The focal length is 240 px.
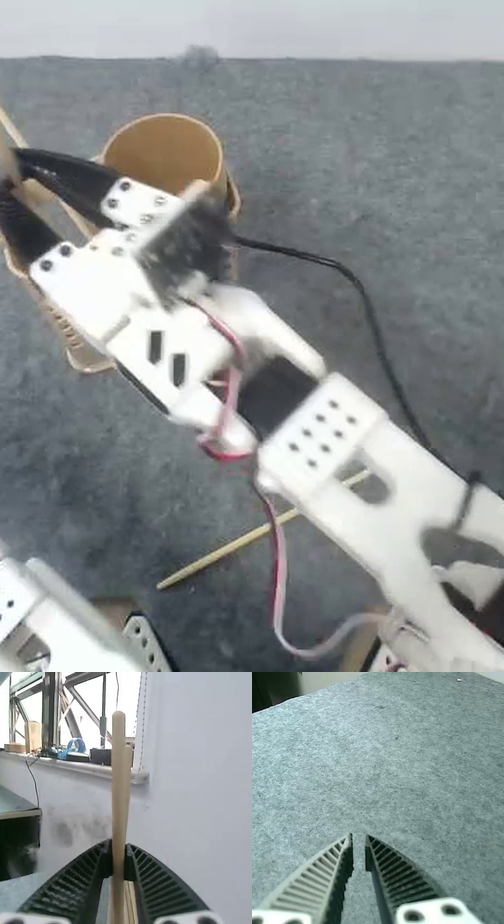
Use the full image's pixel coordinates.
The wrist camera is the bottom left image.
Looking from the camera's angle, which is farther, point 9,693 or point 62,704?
point 9,693

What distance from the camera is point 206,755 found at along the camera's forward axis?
18.08 inches

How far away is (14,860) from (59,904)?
1421 millimetres

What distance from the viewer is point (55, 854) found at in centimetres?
104.1

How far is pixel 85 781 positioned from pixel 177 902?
74.8cm

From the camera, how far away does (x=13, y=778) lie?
1.40 m

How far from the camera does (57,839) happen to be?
1013 mm

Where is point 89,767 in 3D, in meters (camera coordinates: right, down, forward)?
(-0.116, -0.097, 0.751)

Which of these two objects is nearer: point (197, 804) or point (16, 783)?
point (197, 804)

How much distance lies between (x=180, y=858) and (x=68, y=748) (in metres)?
0.61

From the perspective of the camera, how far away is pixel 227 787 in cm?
42.9

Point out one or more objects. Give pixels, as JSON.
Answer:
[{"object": "chopsticks", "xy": [118, 777]}]

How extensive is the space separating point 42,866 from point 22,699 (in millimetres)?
1122

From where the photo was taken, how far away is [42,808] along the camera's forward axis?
43.76 inches

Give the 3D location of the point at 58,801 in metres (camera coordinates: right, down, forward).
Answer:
(-0.273, 0.014, 0.981)

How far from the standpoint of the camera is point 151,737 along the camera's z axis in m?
0.57

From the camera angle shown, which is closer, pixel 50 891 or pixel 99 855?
pixel 50 891

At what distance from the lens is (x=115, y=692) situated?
82.9cm
